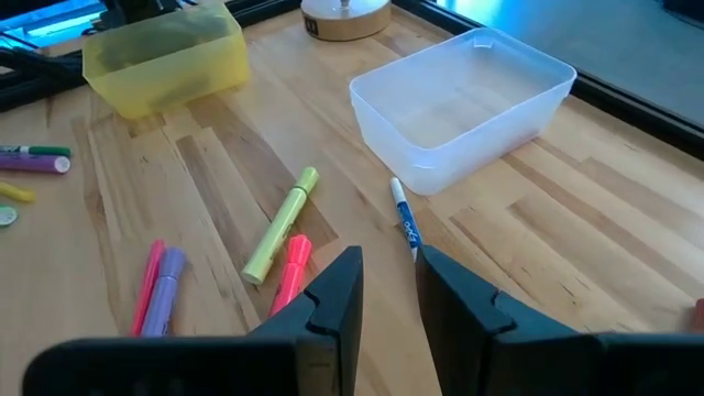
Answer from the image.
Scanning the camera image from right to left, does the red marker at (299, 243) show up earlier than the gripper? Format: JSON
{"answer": "no"}
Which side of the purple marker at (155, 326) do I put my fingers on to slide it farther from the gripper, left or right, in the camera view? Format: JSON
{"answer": "right"}
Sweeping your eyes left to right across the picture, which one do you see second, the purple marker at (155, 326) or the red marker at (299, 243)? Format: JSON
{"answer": "the red marker"}
